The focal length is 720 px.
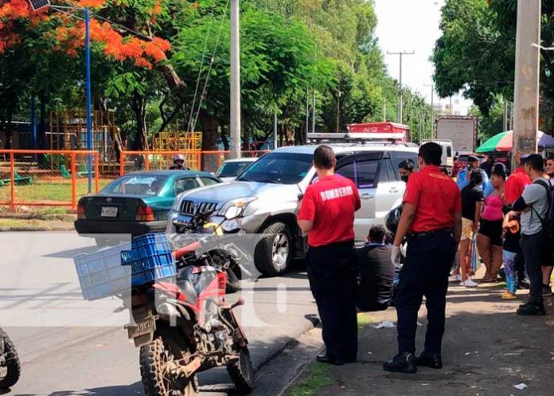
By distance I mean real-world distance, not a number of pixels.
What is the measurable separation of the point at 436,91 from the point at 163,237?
37887 millimetres

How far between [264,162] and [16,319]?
5.13 m

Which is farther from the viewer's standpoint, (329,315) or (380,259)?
(380,259)

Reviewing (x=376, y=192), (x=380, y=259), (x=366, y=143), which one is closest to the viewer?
(x=380, y=259)

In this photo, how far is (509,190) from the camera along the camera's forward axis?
9.04 m

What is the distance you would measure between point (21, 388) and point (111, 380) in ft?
2.29

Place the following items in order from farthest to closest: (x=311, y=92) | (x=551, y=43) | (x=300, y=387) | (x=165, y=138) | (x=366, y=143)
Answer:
(x=311, y=92) > (x=165, y=138) > (x=551, y=43) > (x=366, y=143) > (x=300, y=387)

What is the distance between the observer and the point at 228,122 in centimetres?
3253

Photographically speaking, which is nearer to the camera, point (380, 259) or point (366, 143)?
point (380, 259)

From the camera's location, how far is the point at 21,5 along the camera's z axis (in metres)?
26.1

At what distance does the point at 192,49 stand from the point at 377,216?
1857 cm

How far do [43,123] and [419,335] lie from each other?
37986 millimetres

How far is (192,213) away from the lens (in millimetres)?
10484

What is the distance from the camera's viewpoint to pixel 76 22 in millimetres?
27641

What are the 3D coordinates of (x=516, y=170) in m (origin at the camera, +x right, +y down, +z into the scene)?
(3.18, -0.37, 9.51)

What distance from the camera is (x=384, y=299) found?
7.70m

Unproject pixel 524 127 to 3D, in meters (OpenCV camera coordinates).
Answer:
(3.47, -0.98, 10.05)

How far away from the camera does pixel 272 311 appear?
8469 millimetres

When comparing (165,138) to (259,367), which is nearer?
(259,367)

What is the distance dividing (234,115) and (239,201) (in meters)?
10.1

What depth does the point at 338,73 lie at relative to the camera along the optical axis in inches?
2425

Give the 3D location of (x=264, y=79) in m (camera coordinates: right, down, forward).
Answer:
(-0.51, -4.90, 29.64)

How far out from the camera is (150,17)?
2973cm
